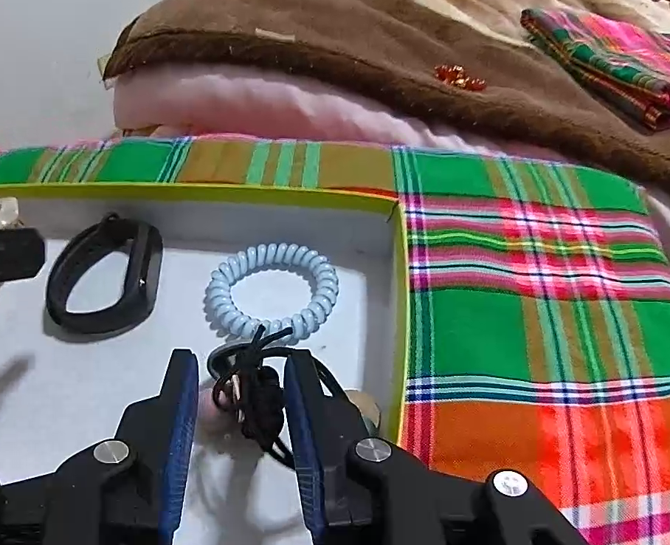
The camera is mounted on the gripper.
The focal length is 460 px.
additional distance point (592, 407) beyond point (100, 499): 0.097 m
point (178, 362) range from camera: 0.107 m
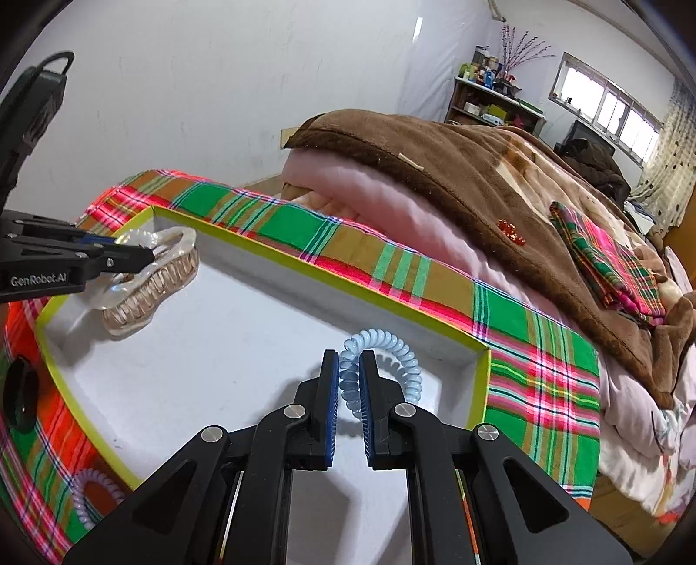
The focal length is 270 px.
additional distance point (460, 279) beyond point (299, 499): 0.108 m
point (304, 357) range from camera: 0.151 m
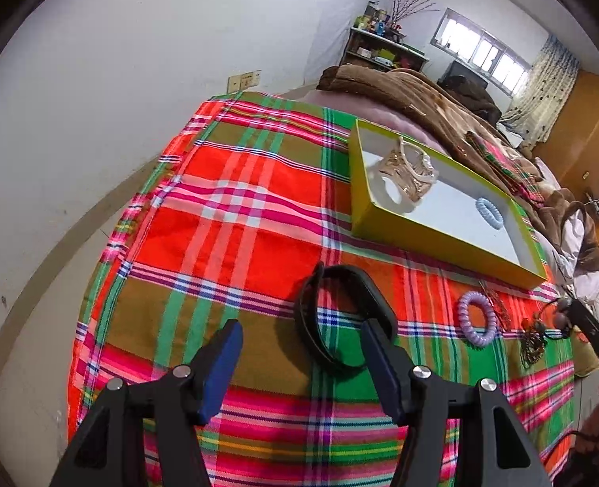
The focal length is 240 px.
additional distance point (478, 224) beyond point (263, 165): 0.044 m
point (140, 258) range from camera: 0.126 m
